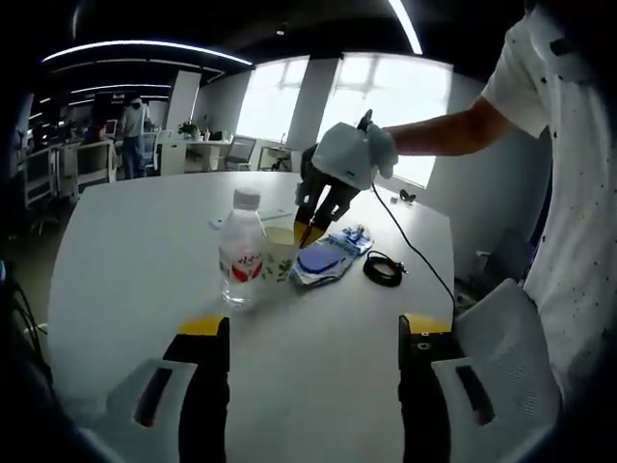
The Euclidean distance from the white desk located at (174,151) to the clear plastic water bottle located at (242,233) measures 3149 mm.
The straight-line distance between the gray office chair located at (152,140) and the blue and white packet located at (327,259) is 2805 mm.
